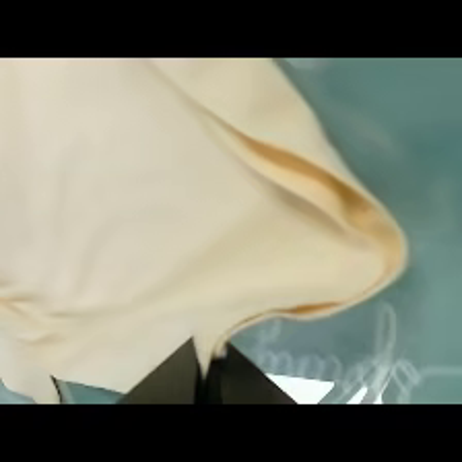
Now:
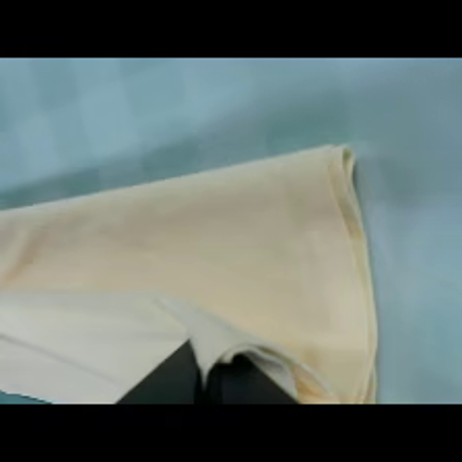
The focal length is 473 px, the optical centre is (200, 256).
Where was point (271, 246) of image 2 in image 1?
out of view
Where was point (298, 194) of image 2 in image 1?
out of view
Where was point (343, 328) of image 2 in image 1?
out of view
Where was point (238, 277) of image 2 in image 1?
out of view
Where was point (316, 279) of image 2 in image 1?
out of view
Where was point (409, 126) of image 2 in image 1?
out of view
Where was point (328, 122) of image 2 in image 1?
out of view
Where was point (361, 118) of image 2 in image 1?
out of view
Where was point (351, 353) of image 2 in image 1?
out of view
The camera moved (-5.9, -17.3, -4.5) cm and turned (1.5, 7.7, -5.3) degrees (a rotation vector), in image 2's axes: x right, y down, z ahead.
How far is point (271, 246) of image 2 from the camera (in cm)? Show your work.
Match in image 1: out of view, so can't triangulate
Depth by eye ≈ 21.3 cm
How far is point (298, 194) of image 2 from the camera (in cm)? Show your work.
Match in image 1: out of view, so can't triangulate
Depth by eye ≈ 20.1 cm
